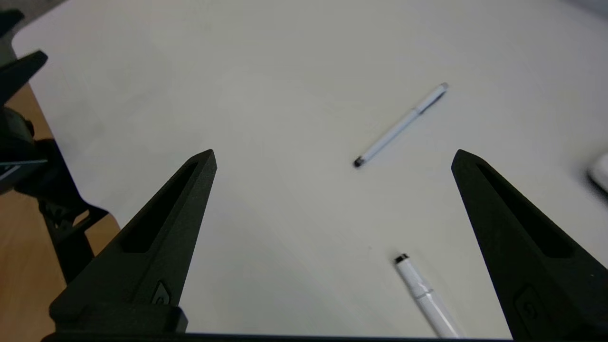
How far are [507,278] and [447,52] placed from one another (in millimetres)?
364

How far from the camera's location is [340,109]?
366 mm

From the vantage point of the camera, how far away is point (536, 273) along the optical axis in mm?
76

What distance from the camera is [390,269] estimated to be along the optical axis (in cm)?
27.9

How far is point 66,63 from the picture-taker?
0.484 m

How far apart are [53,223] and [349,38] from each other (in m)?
0.433

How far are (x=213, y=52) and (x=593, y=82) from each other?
1.531 feet

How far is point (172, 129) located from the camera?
0.390 meters

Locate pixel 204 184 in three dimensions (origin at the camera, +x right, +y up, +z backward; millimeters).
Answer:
(-37, -4, -113)

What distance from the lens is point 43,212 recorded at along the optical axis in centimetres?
35.9

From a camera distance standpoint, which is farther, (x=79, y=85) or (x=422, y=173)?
(x=79, y=85)

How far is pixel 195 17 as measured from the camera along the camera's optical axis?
0.487 m

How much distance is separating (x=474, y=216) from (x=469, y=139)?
0.817ft

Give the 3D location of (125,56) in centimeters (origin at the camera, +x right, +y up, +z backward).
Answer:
(-27.7, 18.1, -47.0)

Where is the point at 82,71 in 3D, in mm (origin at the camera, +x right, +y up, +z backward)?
(-344, 157, -470)

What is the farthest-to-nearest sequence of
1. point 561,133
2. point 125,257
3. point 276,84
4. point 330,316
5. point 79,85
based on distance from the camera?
point 79,85 → point 276,84 → point 561,133 → point 330,316 → point 125,257

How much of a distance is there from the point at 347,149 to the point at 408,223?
0.335 ft

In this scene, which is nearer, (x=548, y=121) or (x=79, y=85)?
(x=548, y=121)

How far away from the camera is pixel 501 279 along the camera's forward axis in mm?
91

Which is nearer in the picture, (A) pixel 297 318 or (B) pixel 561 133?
(A) pixel 297 318

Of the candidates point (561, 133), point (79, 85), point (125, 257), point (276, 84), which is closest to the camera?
point (125, 257)

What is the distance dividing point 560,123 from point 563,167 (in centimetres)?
5.4

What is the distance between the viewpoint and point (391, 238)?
0.290m
